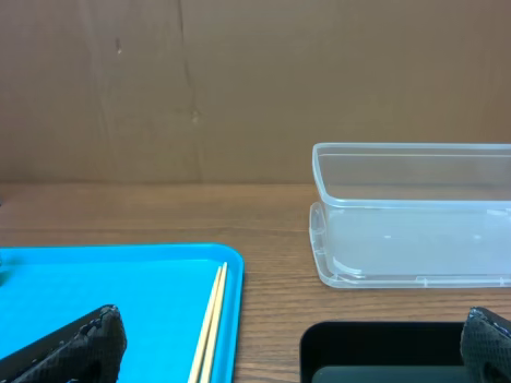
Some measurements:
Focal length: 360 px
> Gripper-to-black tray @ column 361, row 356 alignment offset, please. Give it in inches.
2.2 inches right and 6.6 inches down
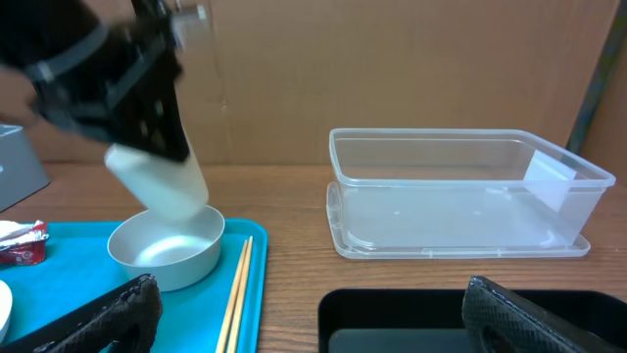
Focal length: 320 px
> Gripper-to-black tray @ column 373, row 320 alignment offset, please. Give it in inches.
2.2 inches right and 6.6 inches down
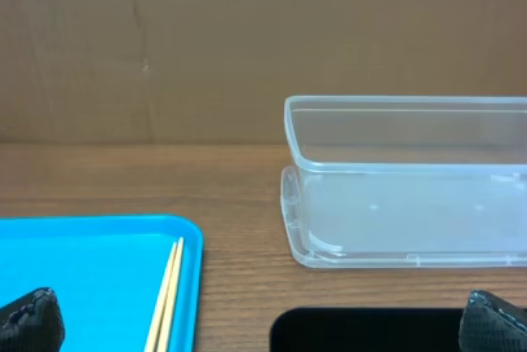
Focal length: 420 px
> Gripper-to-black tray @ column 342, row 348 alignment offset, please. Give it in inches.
2.2 inches right and 6.6 inches down
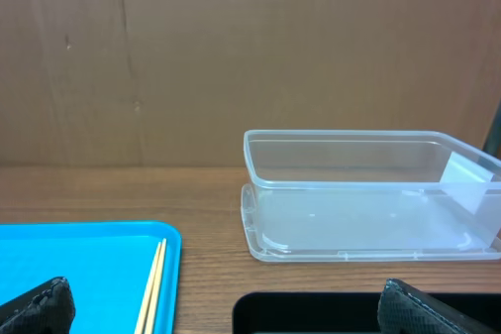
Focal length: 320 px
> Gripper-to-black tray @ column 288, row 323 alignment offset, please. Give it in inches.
2.2 inches right and 6.6 inches down
